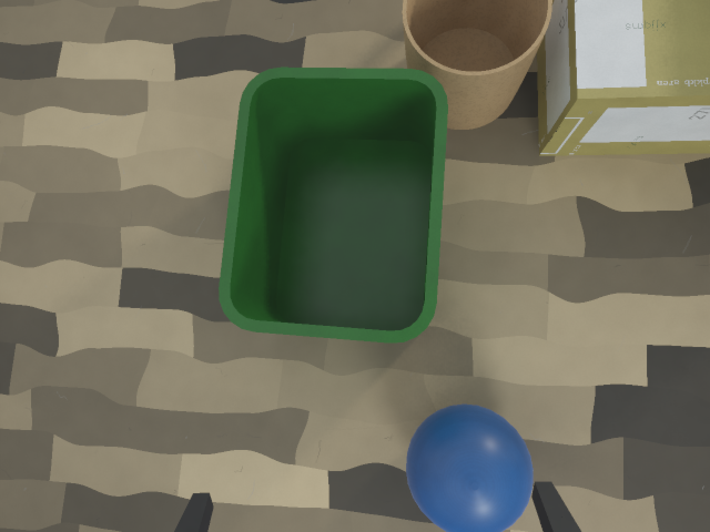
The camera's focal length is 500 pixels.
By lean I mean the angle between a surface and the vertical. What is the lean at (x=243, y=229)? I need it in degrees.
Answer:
0
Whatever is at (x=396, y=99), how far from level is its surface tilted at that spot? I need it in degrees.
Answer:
90
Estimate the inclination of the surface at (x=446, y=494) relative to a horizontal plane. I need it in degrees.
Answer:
24
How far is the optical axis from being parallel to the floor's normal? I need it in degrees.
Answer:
10
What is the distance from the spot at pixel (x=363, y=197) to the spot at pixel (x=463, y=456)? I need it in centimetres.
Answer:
16.9
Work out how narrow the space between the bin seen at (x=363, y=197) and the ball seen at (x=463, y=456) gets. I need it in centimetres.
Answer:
4.2
